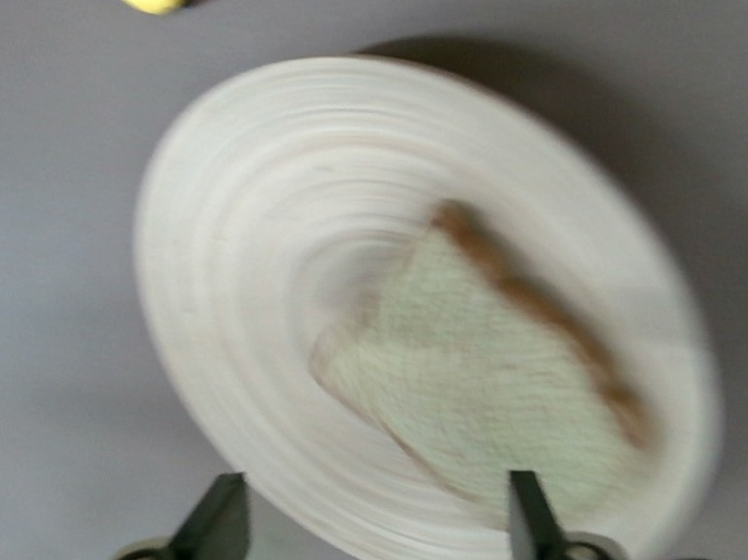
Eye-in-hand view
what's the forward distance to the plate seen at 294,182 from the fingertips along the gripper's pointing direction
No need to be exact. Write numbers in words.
Five inches
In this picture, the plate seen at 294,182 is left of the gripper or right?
Left
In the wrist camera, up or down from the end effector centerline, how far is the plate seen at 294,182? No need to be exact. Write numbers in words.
Up: four inches
